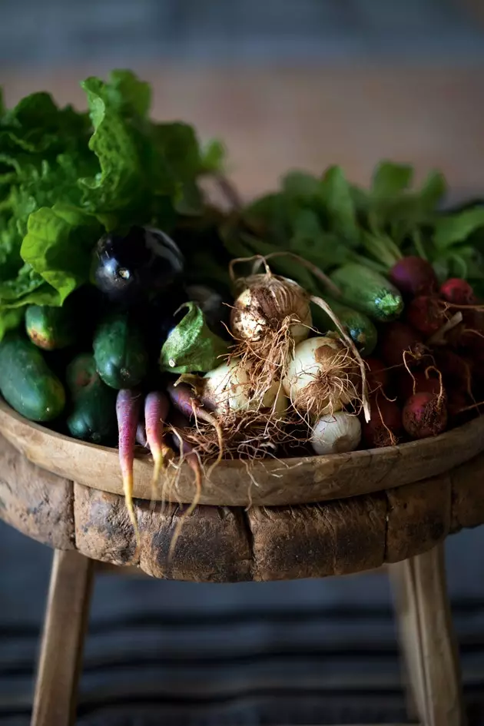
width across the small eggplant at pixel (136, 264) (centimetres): 7.8
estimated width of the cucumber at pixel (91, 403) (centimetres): 3.8
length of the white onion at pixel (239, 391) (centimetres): 7.1
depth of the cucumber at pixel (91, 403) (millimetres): 914
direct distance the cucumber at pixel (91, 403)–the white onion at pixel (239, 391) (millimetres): 127
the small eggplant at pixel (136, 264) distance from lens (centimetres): 92.9
